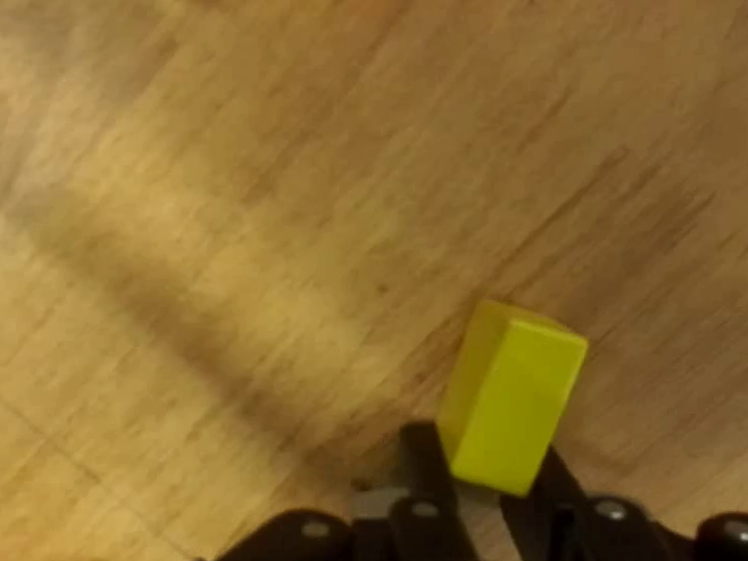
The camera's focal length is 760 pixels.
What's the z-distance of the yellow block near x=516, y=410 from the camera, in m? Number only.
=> 0.15
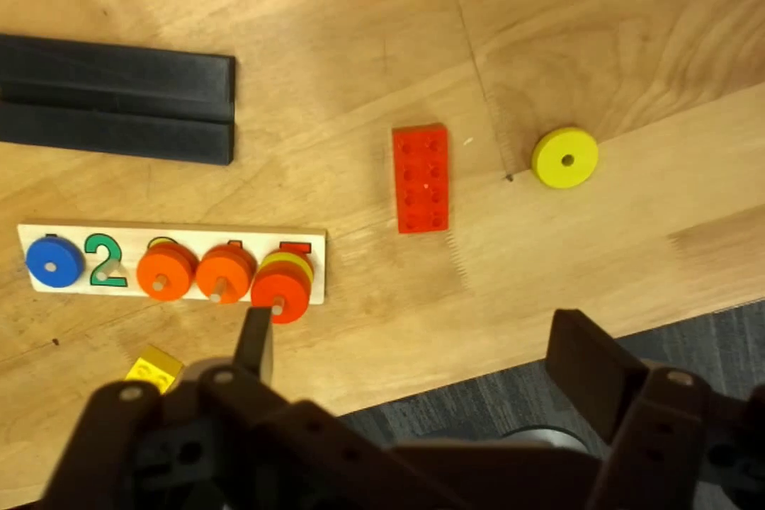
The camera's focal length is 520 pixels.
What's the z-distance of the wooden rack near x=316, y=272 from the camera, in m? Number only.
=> 0.35
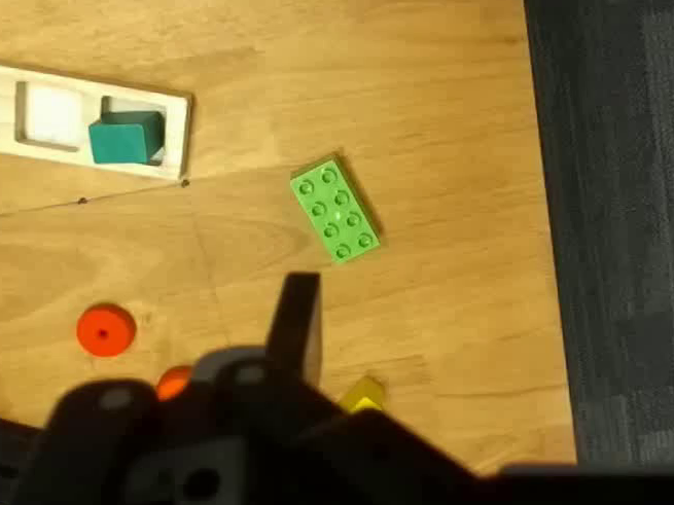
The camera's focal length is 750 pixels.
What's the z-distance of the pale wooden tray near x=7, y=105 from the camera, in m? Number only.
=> 0.46
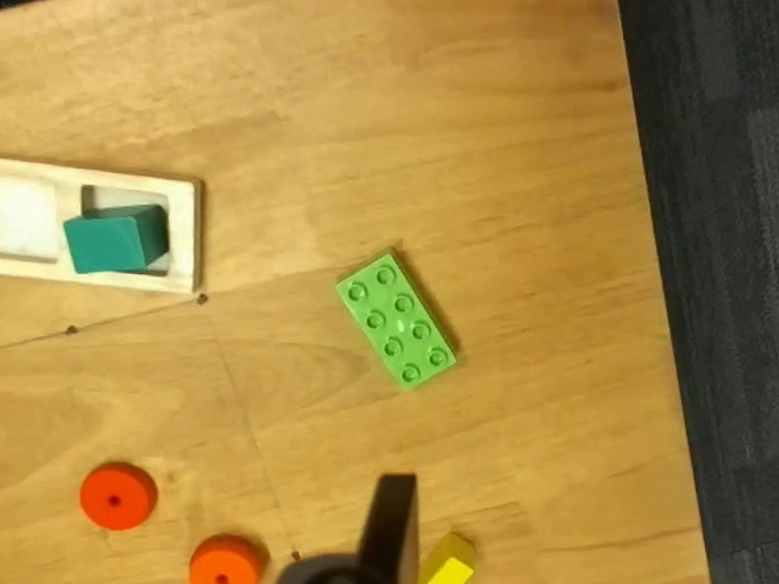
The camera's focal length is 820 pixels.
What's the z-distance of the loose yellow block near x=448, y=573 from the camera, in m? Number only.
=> 0.44
